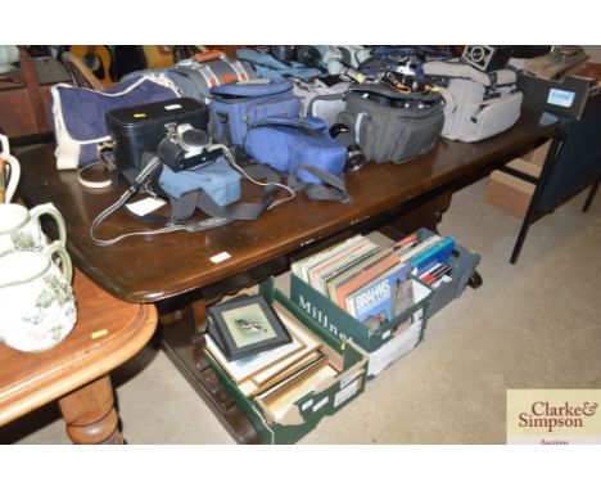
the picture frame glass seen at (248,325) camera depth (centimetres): 158.7
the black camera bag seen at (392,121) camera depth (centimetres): 153.6
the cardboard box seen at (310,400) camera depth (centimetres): 151.7
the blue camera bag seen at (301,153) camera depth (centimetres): 142.3
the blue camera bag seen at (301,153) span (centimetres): 26.6
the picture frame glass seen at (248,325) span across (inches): 8.2
